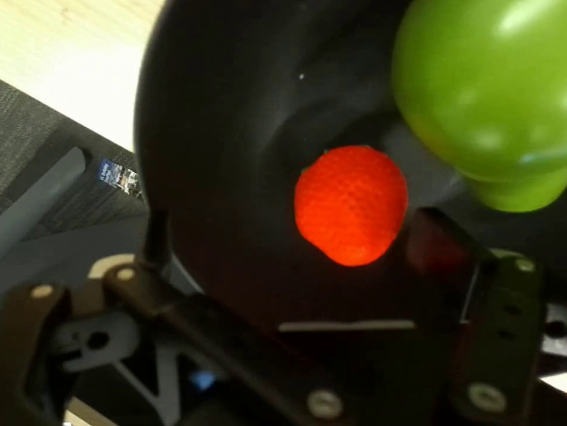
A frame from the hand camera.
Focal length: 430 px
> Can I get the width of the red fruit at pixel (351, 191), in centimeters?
About 4 cm
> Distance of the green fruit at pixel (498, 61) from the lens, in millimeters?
About 104 mm
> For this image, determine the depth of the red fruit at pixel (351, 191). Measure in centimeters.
About 17 cm
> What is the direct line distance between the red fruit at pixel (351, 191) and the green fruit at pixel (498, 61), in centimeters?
About 7 cm
